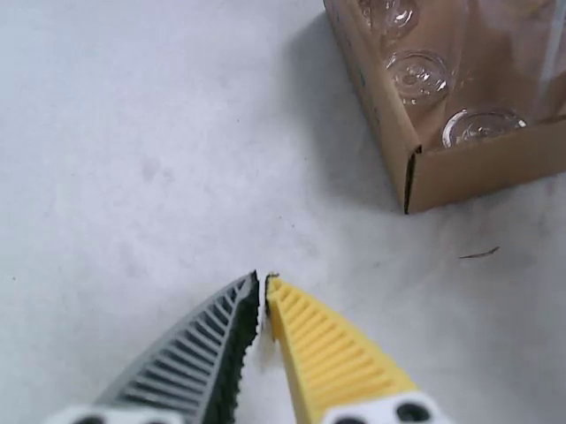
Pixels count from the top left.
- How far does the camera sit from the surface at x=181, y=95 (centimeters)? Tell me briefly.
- It's 24.1 centimeters away.
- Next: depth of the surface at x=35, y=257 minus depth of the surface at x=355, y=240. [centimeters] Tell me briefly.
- Roughly 3.2 centimeters farther from the camera.
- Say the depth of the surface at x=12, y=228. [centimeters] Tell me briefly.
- I'd say 22.3 centimeters.
